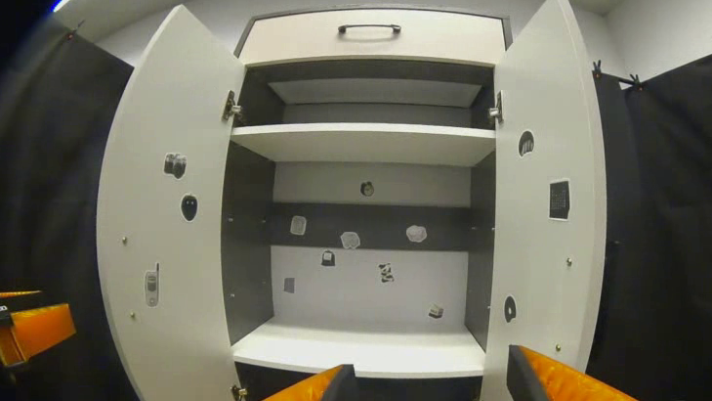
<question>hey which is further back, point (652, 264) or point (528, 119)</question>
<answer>point (652, 264)</answer>
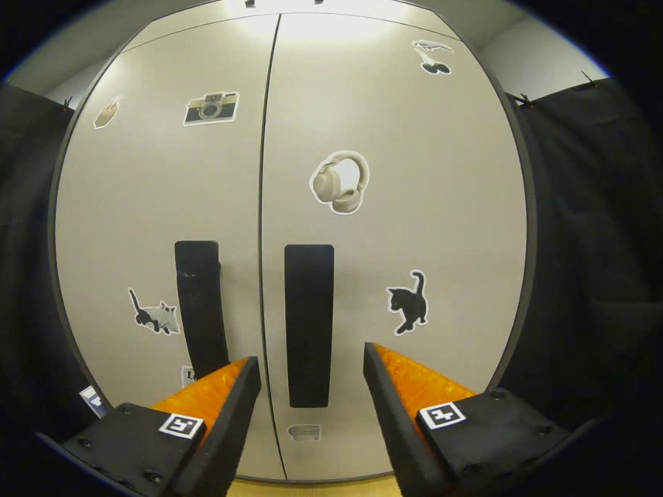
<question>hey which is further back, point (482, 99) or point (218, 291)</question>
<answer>point (482, 99)</answer>
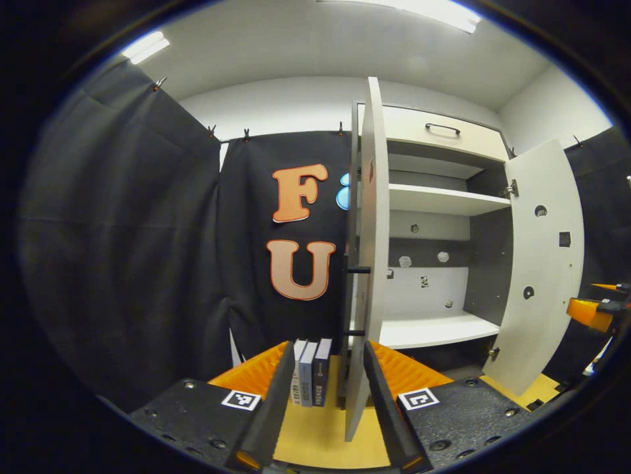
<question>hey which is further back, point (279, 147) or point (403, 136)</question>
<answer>point (279, 147)</answer>
